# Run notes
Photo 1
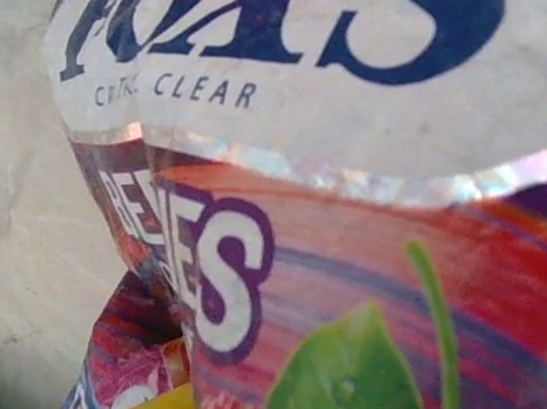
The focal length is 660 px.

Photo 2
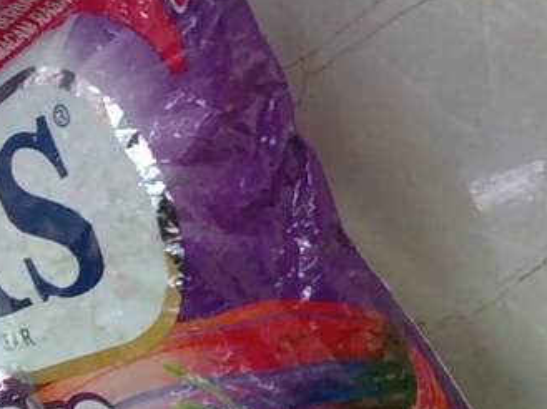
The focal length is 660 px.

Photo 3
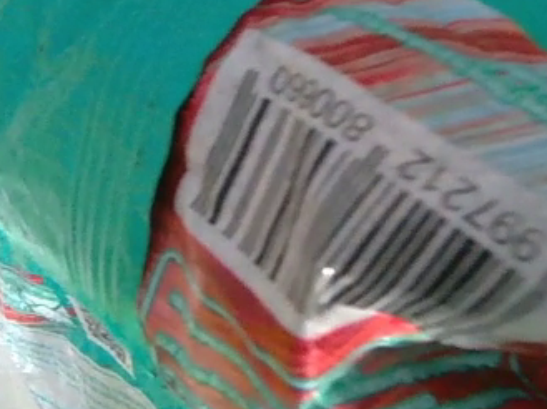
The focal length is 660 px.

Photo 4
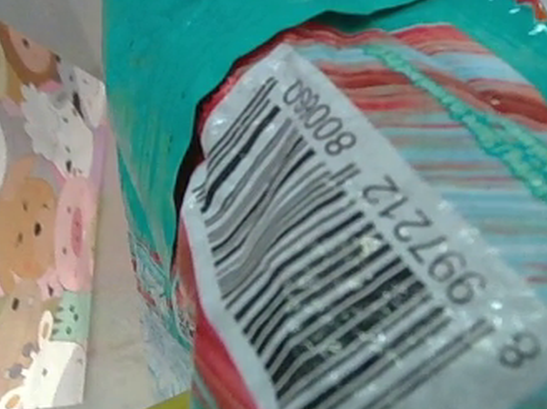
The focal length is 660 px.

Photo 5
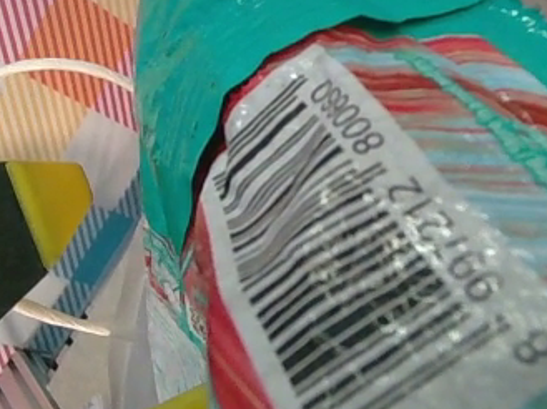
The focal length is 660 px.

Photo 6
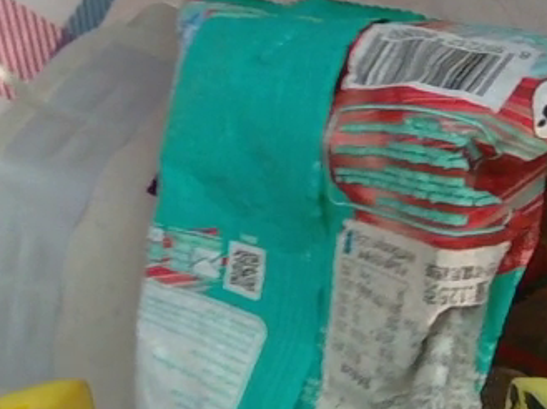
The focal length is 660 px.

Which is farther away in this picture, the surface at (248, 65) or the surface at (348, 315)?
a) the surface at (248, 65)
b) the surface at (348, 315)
a) the surface at (248, 65)
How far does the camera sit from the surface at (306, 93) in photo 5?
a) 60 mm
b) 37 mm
a) 60 mm
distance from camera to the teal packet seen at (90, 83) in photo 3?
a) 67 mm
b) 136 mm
a) 67 mm
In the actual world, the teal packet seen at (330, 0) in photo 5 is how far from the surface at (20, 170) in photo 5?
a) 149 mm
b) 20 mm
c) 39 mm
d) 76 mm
a) 149 mm
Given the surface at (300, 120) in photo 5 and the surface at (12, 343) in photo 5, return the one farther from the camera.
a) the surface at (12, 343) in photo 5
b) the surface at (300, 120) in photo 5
a) the surface at (12, 343) in photo 5
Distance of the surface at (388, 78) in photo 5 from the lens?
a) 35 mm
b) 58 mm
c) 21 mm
b) 58 mm
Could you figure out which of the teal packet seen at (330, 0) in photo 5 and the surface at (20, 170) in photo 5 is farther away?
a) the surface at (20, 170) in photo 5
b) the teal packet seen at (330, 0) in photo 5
a) the surface at (20, 170) in photo 5
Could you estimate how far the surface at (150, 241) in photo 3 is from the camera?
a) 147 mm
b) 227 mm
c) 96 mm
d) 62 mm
d) 62 mm
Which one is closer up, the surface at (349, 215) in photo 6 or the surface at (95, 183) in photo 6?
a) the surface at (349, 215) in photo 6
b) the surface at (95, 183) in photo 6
a) the surface at (349, 215) in photo 6
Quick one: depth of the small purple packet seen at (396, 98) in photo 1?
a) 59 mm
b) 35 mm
a) 59 mm
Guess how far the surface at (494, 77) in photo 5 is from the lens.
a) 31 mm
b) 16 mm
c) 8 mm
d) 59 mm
d) 59 mm
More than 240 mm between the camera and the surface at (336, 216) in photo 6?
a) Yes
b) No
b) No
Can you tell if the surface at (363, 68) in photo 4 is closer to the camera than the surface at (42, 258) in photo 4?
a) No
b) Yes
b) Yes
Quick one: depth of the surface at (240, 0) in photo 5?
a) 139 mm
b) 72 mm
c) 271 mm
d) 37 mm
b) 72 mm
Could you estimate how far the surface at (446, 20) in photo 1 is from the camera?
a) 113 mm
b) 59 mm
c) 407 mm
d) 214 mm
b) 59 mm
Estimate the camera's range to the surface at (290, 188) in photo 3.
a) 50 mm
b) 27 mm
a) 50 mm
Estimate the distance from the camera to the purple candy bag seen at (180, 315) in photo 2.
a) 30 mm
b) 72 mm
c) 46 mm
b) 72 mm
